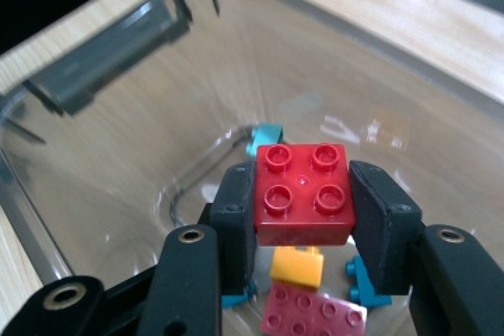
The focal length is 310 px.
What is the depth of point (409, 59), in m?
0.138
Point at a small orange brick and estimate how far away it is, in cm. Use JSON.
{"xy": [297, 268], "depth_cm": 18.8}
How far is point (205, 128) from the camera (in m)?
0.266
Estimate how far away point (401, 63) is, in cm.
13.8
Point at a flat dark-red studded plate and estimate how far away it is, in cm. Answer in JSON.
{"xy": [314, 317], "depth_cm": 19.2}
